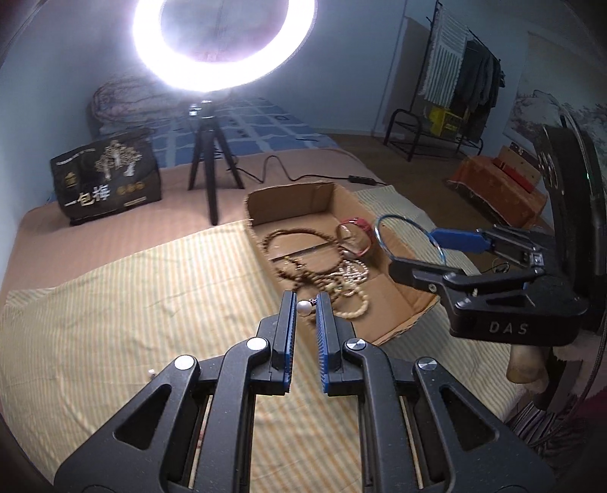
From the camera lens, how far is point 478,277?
0.322 ft

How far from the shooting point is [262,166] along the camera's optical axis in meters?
0.532

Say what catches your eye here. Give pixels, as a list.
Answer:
- open brown cardboard box [394,288]
- small white pearl earring [303,307]

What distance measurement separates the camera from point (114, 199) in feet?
1.070

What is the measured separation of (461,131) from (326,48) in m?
1.579

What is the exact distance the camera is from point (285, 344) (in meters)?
0.081

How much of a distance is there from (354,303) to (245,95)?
5.125 ft

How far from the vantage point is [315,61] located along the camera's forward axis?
1.353 m

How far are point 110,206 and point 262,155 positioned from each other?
38.9 cm

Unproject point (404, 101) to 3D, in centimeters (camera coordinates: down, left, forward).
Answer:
(-135.9, -98.8, 185.4)

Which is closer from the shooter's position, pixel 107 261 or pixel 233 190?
pixel 107 261

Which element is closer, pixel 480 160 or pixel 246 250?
pixel 246 250

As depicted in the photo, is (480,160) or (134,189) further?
(480,160)

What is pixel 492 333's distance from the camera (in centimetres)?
7.5

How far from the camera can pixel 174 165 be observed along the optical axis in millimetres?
521

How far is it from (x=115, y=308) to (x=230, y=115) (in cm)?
96.2

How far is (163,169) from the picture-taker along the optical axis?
18.82 inches

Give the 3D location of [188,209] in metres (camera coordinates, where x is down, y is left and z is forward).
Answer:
(-0.055, 0.210, 0.388)
